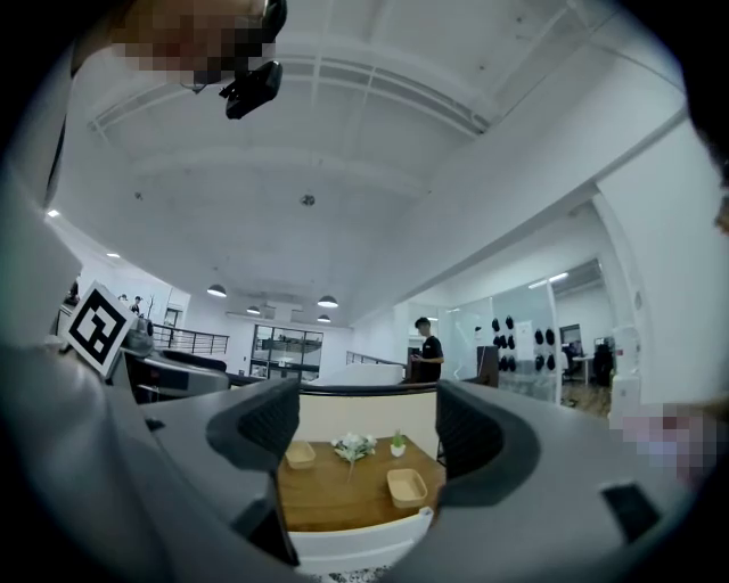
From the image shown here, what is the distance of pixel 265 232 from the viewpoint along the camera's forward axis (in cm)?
330.2

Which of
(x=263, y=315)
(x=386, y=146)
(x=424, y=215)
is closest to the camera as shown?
(x=386, y=146)

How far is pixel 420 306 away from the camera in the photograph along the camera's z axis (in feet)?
13.598

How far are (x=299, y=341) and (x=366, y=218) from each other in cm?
482.5

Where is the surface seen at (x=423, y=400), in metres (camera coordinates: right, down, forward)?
(0.351, 0.646, 0.936)

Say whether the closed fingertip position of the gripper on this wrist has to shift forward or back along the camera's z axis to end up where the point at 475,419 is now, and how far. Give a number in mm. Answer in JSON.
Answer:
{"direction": "back", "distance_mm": 58}

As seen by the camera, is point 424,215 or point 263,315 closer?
point 424,215

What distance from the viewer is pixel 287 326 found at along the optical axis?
5894 mm

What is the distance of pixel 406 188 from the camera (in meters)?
2.347

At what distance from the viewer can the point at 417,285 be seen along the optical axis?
8.120ft

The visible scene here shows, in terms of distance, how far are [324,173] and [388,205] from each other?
1.177 meters

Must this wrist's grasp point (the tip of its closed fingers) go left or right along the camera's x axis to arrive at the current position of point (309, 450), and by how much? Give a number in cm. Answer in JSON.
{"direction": "left", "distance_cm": 24.6}

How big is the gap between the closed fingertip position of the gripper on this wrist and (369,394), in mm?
919

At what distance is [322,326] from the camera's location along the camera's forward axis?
6.057m

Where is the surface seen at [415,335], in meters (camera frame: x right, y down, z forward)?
(1.187, 0.970, 4.022)

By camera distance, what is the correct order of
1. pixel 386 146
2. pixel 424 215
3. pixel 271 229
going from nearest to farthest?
1. pixel 386 146
2. pixel 424 215
3. pixel 271 229

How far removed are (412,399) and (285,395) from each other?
1.076 meters

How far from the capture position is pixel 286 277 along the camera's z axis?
5051mm

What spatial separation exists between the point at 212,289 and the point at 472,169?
549.4 cm

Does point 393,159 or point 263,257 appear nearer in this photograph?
point 393,159

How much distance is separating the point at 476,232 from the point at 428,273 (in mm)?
853

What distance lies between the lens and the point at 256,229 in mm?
3177

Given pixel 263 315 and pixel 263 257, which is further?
pixel 263 315

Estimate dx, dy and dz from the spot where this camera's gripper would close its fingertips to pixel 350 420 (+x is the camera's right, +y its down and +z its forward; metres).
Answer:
(-0.077, 0.613, 0.688)

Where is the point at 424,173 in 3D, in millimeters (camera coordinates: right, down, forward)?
(849, -1779, 2136)

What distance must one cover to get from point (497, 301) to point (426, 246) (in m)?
2.064

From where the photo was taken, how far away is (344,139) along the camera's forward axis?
1730 millimetres
